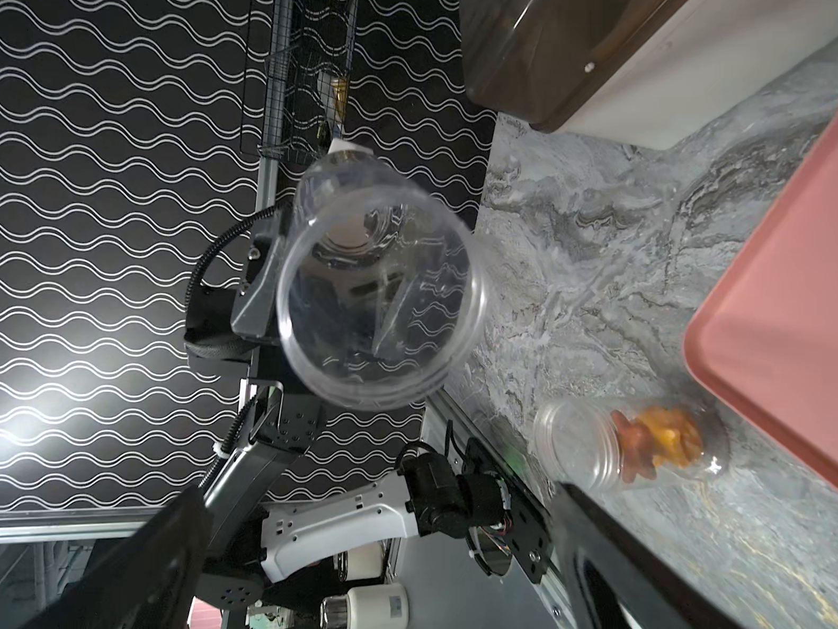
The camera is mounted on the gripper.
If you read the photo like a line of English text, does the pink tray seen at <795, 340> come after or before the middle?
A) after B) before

A

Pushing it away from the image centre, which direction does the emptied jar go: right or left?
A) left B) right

B

